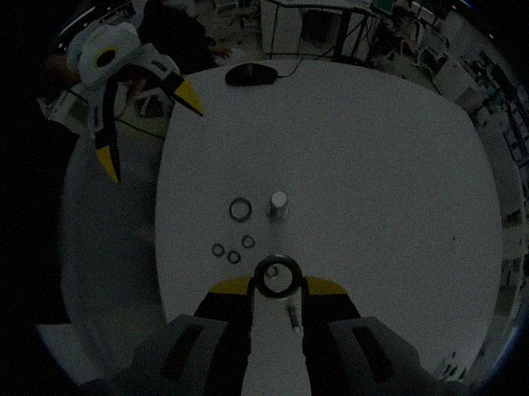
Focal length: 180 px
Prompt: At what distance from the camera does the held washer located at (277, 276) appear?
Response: Around 222 millimeters.

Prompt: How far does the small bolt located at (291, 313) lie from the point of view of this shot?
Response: Around 200 millimeters.

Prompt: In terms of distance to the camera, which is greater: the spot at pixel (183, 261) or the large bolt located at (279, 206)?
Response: The spot at pixel (183, 261).

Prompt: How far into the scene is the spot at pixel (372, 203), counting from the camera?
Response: Around 242 millimeters.

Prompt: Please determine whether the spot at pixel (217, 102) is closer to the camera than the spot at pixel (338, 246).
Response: Nope.

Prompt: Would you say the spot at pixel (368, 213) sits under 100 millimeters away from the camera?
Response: Nope.

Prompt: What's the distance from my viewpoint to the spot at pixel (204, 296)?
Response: Around 217 millimeters.

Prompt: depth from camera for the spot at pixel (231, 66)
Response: Around 331 millimeters.

